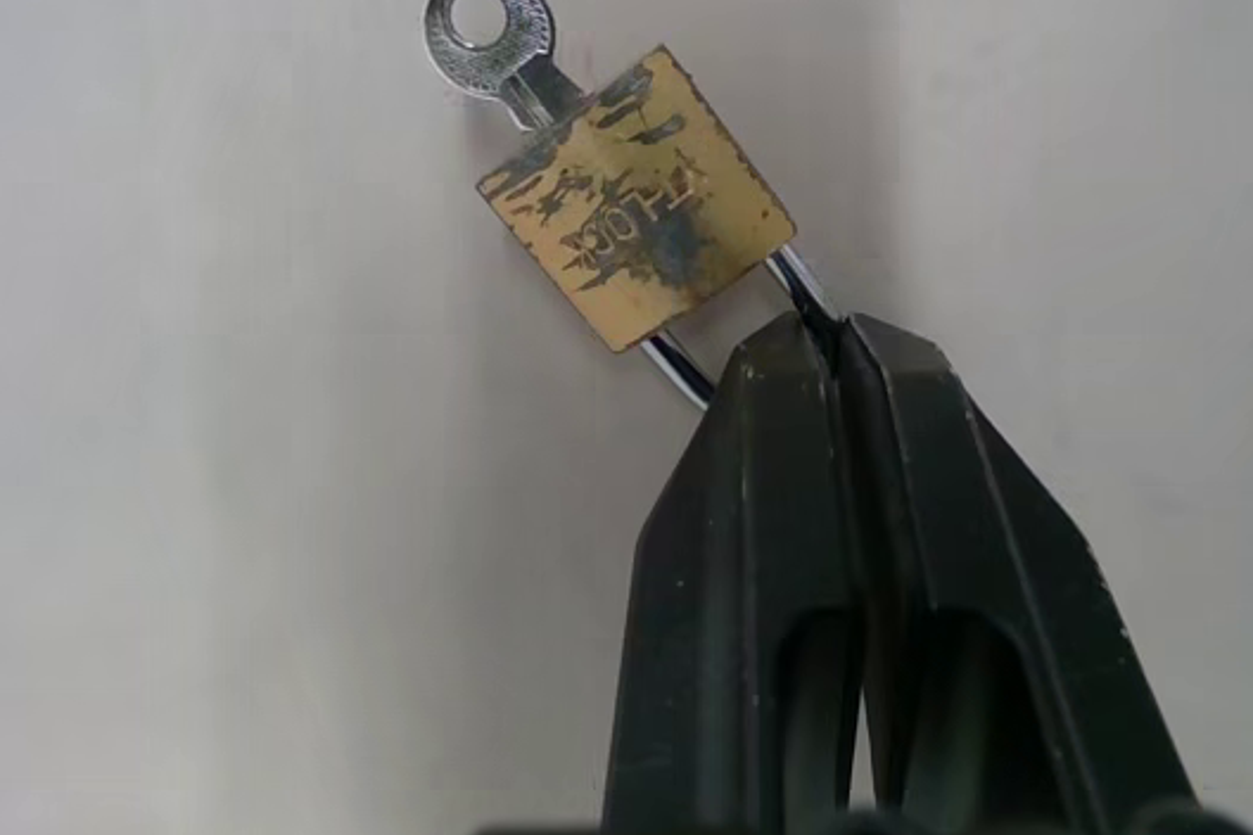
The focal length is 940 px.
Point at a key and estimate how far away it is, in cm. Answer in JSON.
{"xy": [634, 200], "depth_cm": 9.6}
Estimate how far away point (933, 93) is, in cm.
10.9
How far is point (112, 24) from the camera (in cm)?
10.2
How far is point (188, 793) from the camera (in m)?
0.100
